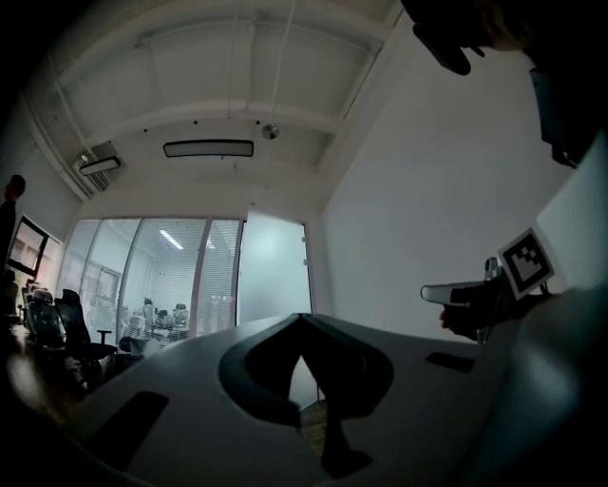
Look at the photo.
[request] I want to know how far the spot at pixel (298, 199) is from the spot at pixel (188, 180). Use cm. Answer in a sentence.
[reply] From the spot at pixel (298, 199) to the spot at pixel (188, 180) it is 191 centimeters.
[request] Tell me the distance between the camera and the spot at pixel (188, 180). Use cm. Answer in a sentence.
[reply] Seen from the camera, the spot at pixel (188, 180) lies at a depth of 188 centimeters.
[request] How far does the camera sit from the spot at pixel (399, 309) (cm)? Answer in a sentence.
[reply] The distance from the camera to the spot at pixel (399, 309) is 78 centimeters.
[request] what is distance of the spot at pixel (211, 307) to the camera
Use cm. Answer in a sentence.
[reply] The z-distance from the camera to the spot at pixel (211, 307) is 134 centimeters.
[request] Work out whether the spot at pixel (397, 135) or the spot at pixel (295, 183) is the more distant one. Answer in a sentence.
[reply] Comparing the spot at pixel (295, 183) and the spot at pixel (397, 135), the more distant object is the spot at pixel (295, 183).
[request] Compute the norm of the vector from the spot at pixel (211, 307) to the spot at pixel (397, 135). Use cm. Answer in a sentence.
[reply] Measured in 3D, the distance from the spot at pixel (211, 307) to the spot at pixel (397, 135) is 232 centimeters.
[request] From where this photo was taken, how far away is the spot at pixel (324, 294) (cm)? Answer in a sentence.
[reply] Seen from the camera, the spot at pixel (324, 294) lies at a depth of 173 centimeters.
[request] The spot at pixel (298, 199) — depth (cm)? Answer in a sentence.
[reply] The distance from the camera to the spot at pixel (298, 199) is 231 centimeters.
